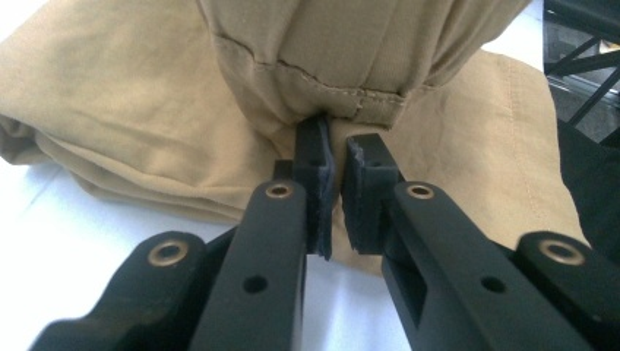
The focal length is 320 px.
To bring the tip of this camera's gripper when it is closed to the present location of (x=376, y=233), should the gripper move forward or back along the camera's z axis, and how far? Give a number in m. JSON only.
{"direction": "back", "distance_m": 0.023}

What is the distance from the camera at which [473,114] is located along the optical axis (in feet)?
0.551

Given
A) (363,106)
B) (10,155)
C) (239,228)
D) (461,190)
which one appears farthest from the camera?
(461,190)

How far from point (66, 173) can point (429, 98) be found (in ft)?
0.553

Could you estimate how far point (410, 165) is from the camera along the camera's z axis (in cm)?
14.3

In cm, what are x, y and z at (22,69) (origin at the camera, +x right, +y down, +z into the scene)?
(-9.1, -3.4, 10.0)

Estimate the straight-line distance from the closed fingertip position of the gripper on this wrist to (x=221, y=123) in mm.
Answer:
41

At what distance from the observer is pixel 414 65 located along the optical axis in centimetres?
8.4

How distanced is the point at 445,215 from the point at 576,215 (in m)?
0.125

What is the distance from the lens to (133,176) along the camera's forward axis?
100 mm

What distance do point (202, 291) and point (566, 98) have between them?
1.473m

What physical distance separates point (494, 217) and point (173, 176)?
0.446 ft

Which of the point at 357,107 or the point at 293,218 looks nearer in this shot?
the point at 293,218

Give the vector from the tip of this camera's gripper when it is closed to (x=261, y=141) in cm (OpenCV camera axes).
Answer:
(-2.3, -0.9, 1.3)

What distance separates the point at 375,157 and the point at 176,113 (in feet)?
0.249

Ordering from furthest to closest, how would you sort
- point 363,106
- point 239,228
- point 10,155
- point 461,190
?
point 461,190 → point 10,155 → point 363,106 → point 239,228

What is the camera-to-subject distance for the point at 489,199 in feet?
0.483

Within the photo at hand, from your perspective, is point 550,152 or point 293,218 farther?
point 550,152

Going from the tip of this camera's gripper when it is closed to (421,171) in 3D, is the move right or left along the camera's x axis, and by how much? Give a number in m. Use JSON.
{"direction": "right", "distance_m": 0.046}

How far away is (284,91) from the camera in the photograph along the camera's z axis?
9.4 cm

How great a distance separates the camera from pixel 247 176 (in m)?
0.110

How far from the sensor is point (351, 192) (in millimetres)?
87

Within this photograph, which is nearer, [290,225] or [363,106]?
[290,225]

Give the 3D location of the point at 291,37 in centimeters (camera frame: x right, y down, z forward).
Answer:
(-0.5, -3.5, 8.0)

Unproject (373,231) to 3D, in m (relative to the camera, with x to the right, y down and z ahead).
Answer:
(0.017, 0.015, 0.085)

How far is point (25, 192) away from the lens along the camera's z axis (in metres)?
0.120

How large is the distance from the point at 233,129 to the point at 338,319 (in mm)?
80
